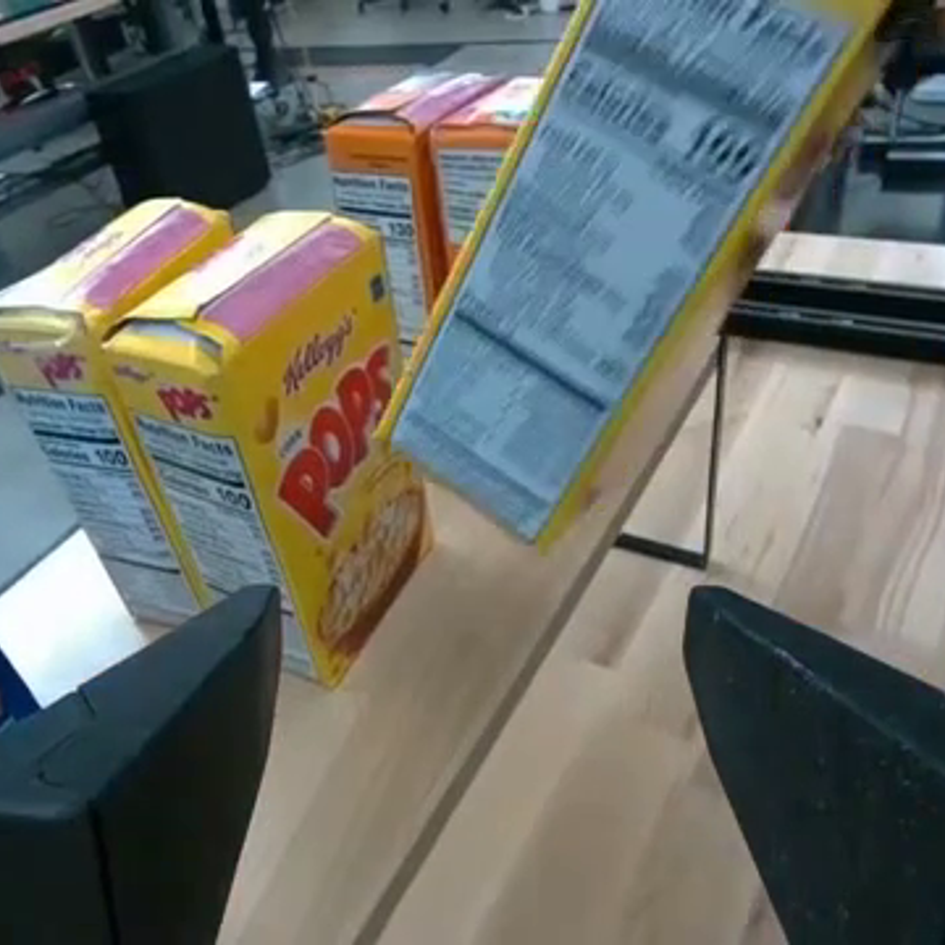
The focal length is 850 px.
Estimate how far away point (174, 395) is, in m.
0.205
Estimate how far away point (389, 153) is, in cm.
30.8
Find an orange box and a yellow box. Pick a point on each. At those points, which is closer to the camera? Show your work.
Orange box: at (379, 135), depth ≈ 30.7 cm
Yellow box: at (258, 353), depth ≈ 20.4 cm
Comparison: 20.4 < 30.7
Closer to the camera: yellow box
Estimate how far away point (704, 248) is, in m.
0.133
